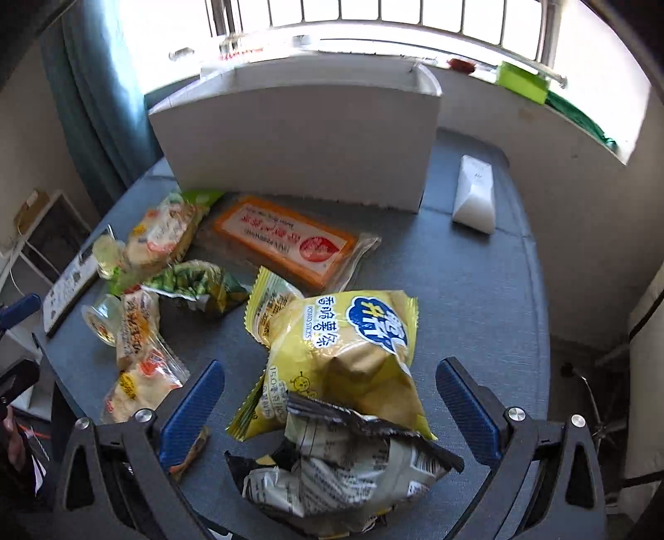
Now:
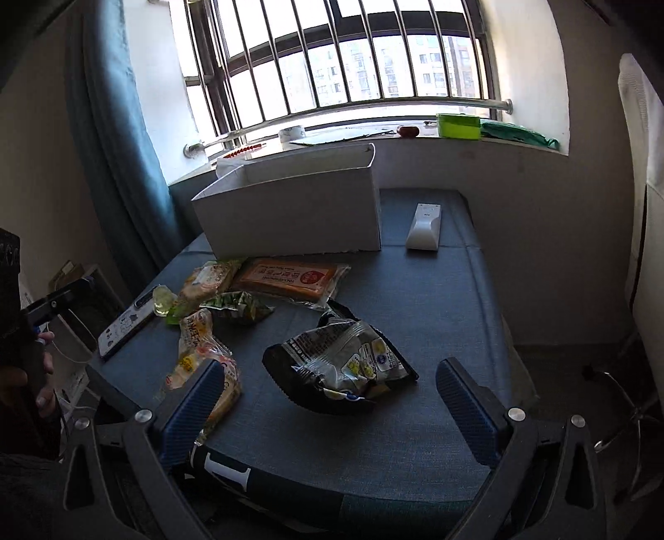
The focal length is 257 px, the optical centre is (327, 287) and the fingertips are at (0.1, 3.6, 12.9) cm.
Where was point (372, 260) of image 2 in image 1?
[407, 228]
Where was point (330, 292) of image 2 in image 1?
[344, 280]
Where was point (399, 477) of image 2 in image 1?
out of view
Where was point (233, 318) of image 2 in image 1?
[192, 310]
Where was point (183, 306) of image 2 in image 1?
[126, 274]
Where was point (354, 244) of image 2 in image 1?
[385, 200]
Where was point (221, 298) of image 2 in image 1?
[173, 276]
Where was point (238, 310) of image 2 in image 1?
[198, 302]
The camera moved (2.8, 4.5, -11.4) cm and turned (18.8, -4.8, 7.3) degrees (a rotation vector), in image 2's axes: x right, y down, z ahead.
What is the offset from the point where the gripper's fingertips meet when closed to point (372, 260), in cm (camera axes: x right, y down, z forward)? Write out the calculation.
In image 1: (407, 228)
Lens distortion: small
Without the rotation = (407, 228) rotated by (-18.8, 4.8, -7.3) degrees = (426, 302)
Parallax in x = 426 - 372 = 54 px
Pixels from centre = 426 - 327 = 99 px
Depth = (focal length * move right - pixels from centre * move ahead) / parallax = (257 * 2.8 - 99 * (-11.4)) / 54 = (719.6 - (-1128.6)) / 54 = 1848.2 / 54 = 34.2 cm
Right of the camera = (x - centre x) * depth / focal length = (372 - 327) * 34.2 / 257 = 6.0 cm
Down from the camera = (y - centre y) * depth / focal length = (260 - 287) * 34.2 / 257 = -3.6 cm
Offset = (right, down, depth) - fingertips = (6.0, -3.6, 34.2) - (0.1, 3.6, 12.9) = (5.9, -7.2, 21.3) cm
Would closing now pinch that exact spot? no
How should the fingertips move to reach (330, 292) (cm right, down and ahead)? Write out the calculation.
In image 1: (344, 280)
Lens distortion: small
Without the rotation = (344, 280) rotated by (-18.8, 4.8, -7.3) degrees = (372, 363)
Parallax in y = 363 - 292 = 71 px
Pixels from centre = 363 - 287 = 76 px
Depth = (focal length * move down - pixels from centre * move ahead) / parallax = (257 * 4.5 - 76 * (-11.4)) / 71 = (1156.5 - (-866.4)) / 71 = 2022.9 / 71 = 28.5 cm
Right of the camera = (x - centre x) * depth / focal length = (330 - 327) * 28.5 / 257 = 0.3 cm
Down from the camera = (y - centre y) * depth / focal length = (292 - 287) * 28.5 / 257 = 0.6 cm
Offset = (right, down, depth) - fingertips = (0.3, 0.6, 28.5) - (0.1, 3.6, 12.9) = (0.2, -3.0, 15.6) cm
Would closing now pinch that exact spot? no
